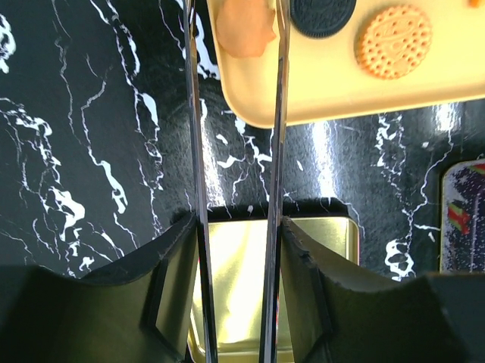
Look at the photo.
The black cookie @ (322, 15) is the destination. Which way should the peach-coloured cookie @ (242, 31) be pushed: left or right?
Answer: right
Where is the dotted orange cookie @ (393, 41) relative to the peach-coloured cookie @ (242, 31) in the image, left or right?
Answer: right
